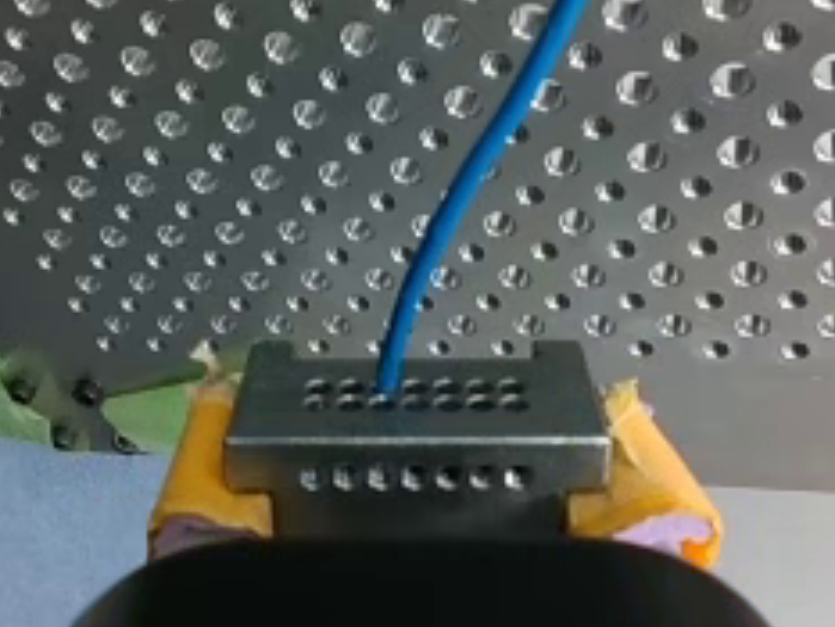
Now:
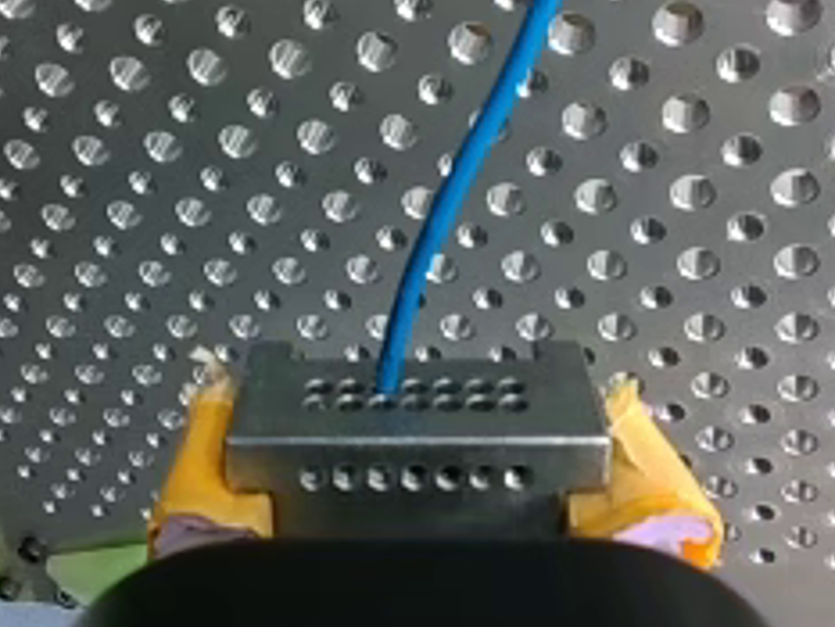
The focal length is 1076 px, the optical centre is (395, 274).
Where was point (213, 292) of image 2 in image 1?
[273, 72]
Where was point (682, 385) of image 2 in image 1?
[802, 148]
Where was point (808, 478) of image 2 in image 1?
out of view
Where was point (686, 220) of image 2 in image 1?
out of view
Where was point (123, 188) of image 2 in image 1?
out of view
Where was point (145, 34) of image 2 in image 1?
out of view
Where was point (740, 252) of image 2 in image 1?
out of view
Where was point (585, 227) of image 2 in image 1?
out of view
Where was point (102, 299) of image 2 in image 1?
[151, 91]
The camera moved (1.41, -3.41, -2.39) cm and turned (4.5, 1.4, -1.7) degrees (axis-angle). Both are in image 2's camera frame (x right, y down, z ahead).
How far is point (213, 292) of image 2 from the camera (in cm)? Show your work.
Same point in image 1: (273, 72)
Lens distortion: small
Without the rotation = (273, 72) rotated by (-4.5, -1.4, 1.7) degrees = (253, 154)
Shift in y = 154 - 292 = -138 px
Pixels from centre = 154 - 274 = -120 px
Depth = (focal length × move down - pixels from centre × move ahead) / shift = (1076 × (-3.41) - (-120) × (-2.39)) / (-138) = (-3669.16 - 286.8) / (-138) = -3955.96 / (-138) = 28.7 cm
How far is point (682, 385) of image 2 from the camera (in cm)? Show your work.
Same point in image 1: (802, 148)
Lens distortion: small
Without the rotation = (802, 148) rotated by (-4.5, -1.4, 1.7) degrees = (772, 245)
Shift in y = 245 - 385 = -140 px
Pixels from centre = 245 - 274 = -29 px
Depth = (focal length × move down - pixels from centre × move ahead) / shift = (1076 × (-3.41) - (-29) × (-2.39)) / (-140) = (-3669.16 - 69.31) / (-140) = -3738.47 / (-140) = 26.7 cm
